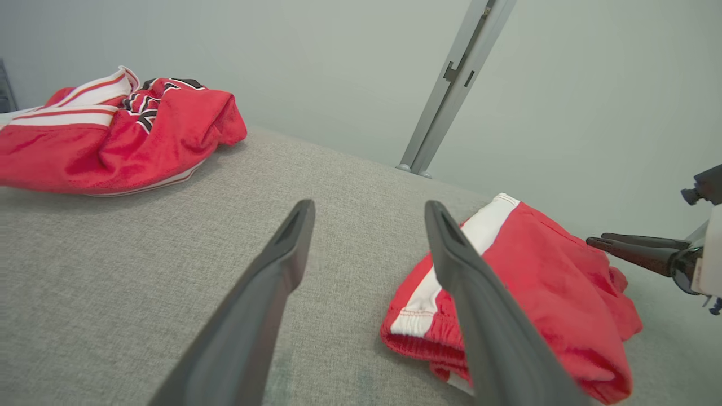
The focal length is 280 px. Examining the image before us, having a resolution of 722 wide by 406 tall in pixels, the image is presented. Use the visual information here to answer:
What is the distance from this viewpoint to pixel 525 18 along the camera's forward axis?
1.732 ft

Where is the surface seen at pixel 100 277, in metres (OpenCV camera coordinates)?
(-0.157, 0.050, 0.158)

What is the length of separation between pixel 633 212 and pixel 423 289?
3.151ft

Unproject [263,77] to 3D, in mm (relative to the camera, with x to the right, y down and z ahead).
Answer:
(-215, -259, 600)

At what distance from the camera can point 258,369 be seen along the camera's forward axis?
0.200 ft

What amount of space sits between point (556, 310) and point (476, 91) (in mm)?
536

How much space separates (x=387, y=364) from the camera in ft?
0.55

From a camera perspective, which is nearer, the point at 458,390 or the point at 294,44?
the point at 458,390

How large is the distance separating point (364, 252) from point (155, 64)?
668 mm

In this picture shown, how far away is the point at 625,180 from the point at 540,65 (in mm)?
440

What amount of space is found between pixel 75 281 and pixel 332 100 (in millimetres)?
554

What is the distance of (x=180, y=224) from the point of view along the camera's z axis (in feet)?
0.67

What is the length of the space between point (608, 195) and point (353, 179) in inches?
32.39

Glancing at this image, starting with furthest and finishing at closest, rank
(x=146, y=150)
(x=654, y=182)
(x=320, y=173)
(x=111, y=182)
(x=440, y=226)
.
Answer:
(x=654, y=182), (x=320, y=173), (x=146, y=150), (x=111, y=182), (x=440, y=226)

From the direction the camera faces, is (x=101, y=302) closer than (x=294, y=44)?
Yes

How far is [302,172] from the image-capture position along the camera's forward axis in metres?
0.31

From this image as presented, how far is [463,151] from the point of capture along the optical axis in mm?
692

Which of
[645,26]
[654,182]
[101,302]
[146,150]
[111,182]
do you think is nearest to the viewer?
[101,302]

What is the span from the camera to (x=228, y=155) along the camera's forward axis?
0.958 feet

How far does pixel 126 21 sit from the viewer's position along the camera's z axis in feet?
1.77

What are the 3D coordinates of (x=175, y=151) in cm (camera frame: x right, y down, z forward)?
(-15.1, -3.5, 22.1)

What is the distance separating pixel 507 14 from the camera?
0.53 meters

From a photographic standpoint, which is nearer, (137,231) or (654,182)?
(137,231)
